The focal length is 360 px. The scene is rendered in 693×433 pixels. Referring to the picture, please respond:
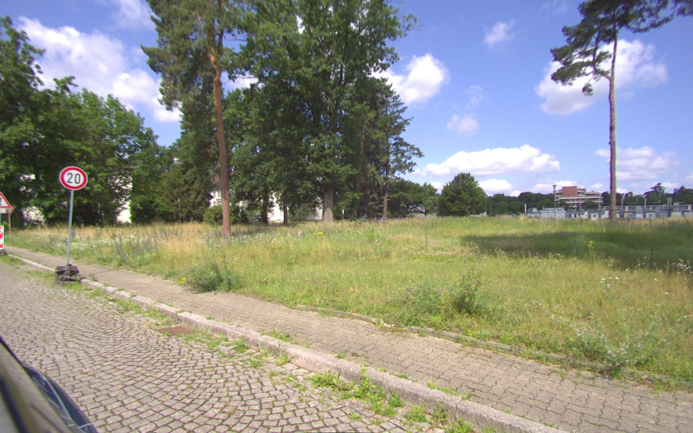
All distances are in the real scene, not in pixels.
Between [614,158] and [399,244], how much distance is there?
27.8 meters

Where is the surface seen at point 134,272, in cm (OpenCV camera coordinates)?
(-607, 162, 1054)

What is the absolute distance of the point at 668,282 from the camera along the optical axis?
6295 millimetres

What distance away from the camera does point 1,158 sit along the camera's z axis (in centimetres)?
2955

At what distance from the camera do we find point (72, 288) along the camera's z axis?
9.10 metres

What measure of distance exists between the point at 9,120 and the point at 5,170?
410 centimetres

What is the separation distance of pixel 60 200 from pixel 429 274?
36.3 meters

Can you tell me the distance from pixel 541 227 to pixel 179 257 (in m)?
22.2

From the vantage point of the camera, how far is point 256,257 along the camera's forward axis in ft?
39.0

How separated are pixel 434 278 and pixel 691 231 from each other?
20.1 m

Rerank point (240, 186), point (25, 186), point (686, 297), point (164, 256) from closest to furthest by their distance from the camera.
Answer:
point (686, 297) < point (164, 256) < point (25, 186) < point (240, 186)

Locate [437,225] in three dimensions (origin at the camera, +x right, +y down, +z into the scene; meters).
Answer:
(8.62, 0.89, 32.04)

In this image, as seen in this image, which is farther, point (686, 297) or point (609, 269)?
point (609, 269)

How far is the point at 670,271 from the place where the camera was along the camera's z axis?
762cm

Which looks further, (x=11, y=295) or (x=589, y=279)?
(x=11, y=295)

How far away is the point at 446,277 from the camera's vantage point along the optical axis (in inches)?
314

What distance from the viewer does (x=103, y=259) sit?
12.8m

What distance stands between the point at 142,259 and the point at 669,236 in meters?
21.9

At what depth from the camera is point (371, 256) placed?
12726 millimetres

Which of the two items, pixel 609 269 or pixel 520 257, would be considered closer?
pixel 609 269

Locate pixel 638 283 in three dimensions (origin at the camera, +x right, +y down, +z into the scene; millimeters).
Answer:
(5295, 1185, 6415)

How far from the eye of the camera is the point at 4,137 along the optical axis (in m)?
26.8

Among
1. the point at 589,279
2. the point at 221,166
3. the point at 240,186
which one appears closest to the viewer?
the point at 589,279
